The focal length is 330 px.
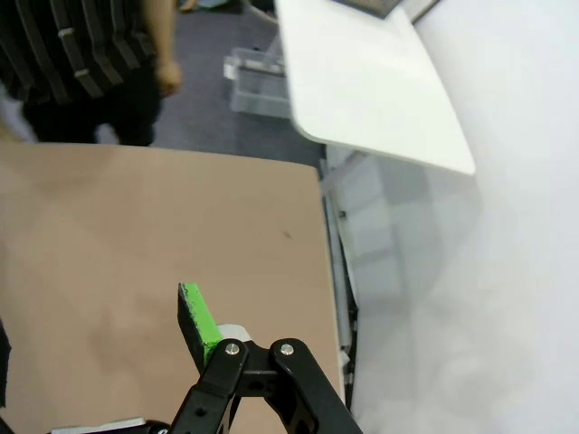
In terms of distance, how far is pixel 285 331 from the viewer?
1.543 ft
